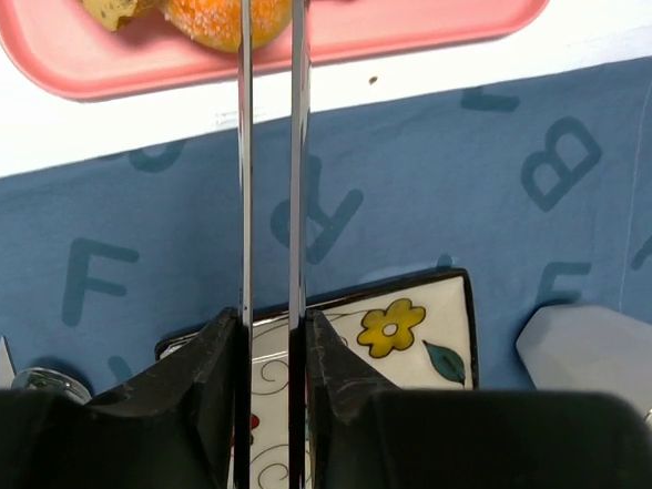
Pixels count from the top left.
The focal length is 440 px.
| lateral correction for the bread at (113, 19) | 2.9 inches to the left |
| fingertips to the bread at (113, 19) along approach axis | 4.9 inches |
